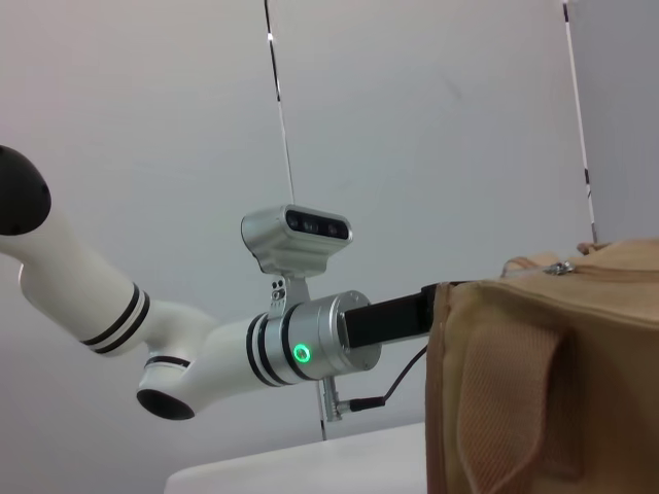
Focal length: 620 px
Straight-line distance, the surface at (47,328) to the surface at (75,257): 0.324 metres.
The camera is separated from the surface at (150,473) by 0.767 metres.
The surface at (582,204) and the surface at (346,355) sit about 0.524 metres from each other.
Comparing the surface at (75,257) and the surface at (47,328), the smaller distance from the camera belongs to the surface at (75,257).
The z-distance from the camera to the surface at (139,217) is 0.766 metres.
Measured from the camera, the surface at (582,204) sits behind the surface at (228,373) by 0.329 metres.
